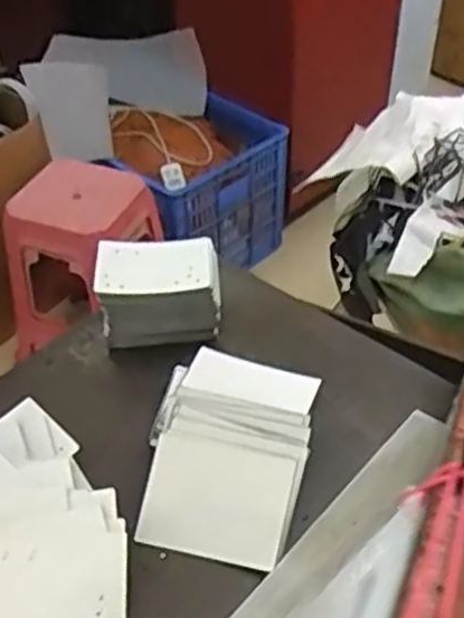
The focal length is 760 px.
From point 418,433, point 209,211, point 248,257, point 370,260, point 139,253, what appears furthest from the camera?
point 248,257

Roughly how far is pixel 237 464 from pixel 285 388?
3.60 inches

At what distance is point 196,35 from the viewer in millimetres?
2309

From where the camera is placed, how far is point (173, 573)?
20.84 inches

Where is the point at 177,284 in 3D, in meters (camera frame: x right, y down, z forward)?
(-0.047, -0.019, 0.668)

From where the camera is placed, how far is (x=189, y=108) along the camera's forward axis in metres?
2.387

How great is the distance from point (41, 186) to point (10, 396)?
126.4 centimetres

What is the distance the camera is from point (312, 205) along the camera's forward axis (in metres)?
2.457

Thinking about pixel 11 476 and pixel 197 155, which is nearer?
pixel 11 476

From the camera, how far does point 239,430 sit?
1.862ft

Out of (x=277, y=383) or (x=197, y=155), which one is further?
(x=197, y=155)

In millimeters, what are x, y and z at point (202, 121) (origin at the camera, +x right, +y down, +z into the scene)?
(-80, -529, 2282)

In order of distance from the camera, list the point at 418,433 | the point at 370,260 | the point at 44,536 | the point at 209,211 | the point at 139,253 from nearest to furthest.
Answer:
the point at 44,536 → the point at 418,433 → the point at 139,253 → the point at 370,260 → the point at 209,211

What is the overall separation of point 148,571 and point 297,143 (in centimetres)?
190.5

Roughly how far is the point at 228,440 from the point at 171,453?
4.5 cm

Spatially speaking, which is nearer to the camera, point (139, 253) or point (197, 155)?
point (139, 253)

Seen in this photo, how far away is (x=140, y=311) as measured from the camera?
683mm

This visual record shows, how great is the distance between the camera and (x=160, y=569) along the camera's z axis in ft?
1.748

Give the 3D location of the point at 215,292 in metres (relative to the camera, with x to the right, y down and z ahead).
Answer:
(-0.014, -0.012, 0.674)

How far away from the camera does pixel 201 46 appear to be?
2340 millimetres

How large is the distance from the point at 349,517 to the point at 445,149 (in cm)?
87.4

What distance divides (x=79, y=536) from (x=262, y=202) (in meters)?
1.838

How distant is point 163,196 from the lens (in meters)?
2.032
